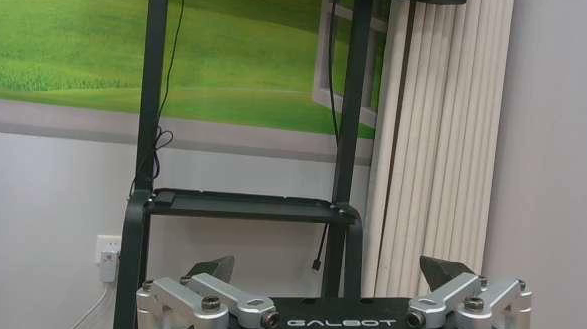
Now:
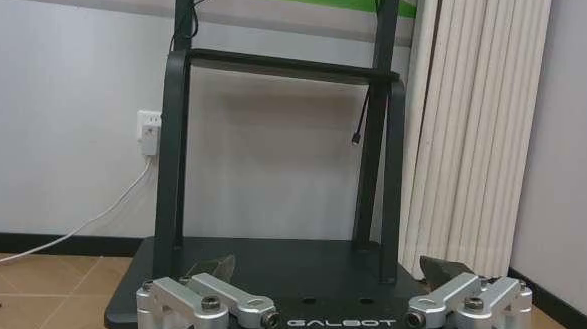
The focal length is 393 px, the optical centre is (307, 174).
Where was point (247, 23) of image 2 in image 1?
[211, 148]
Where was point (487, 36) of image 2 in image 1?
[440, 165]
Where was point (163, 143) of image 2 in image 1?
[120, 297]
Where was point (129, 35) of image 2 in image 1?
[91, 162]
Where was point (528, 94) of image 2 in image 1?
[480, 216]
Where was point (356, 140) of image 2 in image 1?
[316, 267]
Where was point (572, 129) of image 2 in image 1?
[520, 256]
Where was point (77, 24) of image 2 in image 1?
[38, 153]
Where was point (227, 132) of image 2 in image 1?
[189, 253]
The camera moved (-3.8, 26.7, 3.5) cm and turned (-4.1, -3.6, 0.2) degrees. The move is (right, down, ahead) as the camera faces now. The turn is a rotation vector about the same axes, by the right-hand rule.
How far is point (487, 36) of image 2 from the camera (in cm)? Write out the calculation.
Match in image 1: (440, 165)
Lens distortion: small
With the camera's turn undone = (440, 165) rotated by (4.1, 3.6, -0.2) degrees = (469, 136)
Parallax in y = 136 - 36 = 100 px
Pixels from centre = 136 - 174 = -38 px
Depth = (focal length * move down - pixels from centre * move ahead) / parallax = (393 * 26.7 - (-38) * 3.5) / 100 = (10493.1 - (-133)) / 100 = 10626.1 / 100 = 106.3 cm
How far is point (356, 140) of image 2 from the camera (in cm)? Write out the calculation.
Match in image 1: (316, 267)
Lens distortion: small
With the camera's turn undone = (316, 267) rotated by (4.1, 3.6, -0.2) degrees = (341, 238)
Parallax in y = 238 - 140 = 98 px
Pixels from centre = 238 - 174 = 64 px
Depth = (focal length * move down - pixels from centre * move ahead) / parallax = (393 * 26.7 - 64 * 3.5) / 98 = (10493.1 - 224) / 98 = 10269.1 / 98 = 104.8 cm
